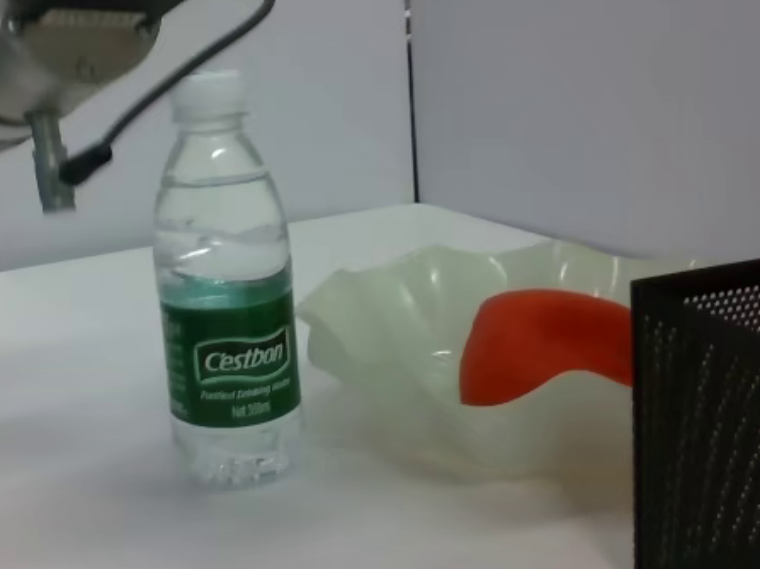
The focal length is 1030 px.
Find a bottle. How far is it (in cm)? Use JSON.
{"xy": [221, 228], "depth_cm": 42.5}
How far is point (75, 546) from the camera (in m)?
0.409
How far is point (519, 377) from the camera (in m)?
0.435
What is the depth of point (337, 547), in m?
0.390
